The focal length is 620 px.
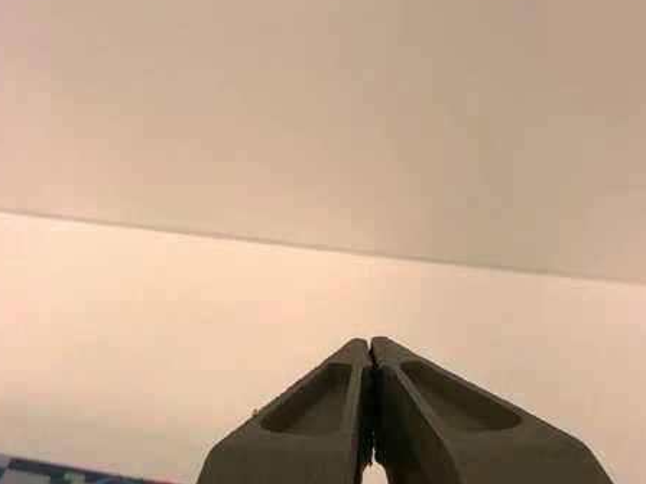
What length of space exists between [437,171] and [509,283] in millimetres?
151

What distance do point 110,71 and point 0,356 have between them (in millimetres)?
321

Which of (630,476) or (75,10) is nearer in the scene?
(630,476)

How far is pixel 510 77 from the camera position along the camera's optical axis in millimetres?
568

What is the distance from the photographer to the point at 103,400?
0.58 meters

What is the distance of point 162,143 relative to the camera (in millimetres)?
708

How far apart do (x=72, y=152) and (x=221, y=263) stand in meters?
0.23

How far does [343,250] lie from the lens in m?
0.74

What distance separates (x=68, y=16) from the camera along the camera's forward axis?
0.64 meters

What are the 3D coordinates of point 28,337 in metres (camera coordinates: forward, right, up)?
(0.655, -0.313, -0.102)

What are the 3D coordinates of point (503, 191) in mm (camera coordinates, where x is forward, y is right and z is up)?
(642, 190, 53)

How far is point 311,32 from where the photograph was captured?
1.930ft

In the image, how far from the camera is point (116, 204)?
0.78m

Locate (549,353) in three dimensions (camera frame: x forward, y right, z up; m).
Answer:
(0.597, 0.224, -0.110)

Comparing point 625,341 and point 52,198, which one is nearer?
point 625,341

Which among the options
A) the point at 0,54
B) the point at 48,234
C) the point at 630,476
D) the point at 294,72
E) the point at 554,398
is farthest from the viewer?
the point at 48,234

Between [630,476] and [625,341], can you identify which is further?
[625,341]

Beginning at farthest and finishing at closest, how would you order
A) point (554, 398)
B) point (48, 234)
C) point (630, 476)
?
point (48, 234) > point (554, 398) > point (630, 476)

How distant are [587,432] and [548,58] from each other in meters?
0.33

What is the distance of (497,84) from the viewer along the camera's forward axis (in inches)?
22.69

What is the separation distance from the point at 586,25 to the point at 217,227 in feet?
1.51

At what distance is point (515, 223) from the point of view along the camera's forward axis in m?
0.66

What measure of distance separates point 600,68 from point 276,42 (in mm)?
300
